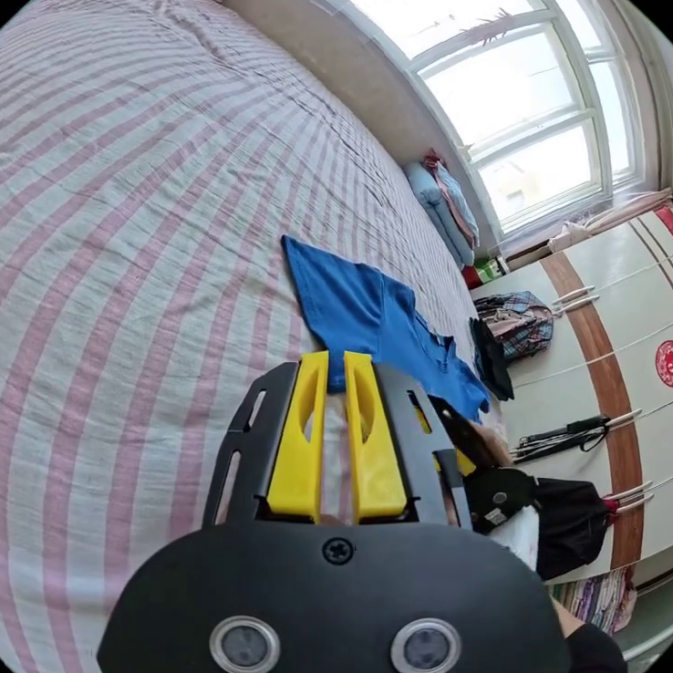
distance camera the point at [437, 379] That's 55.1 centimetres.
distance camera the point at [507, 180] That's 205.5 centimetres.
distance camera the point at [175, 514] That's 12.3 centimetres.
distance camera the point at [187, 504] That's 13.0 centimetres.
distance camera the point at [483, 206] That's 205.1 centimetres.
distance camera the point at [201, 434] That's 15.8 centimetres.
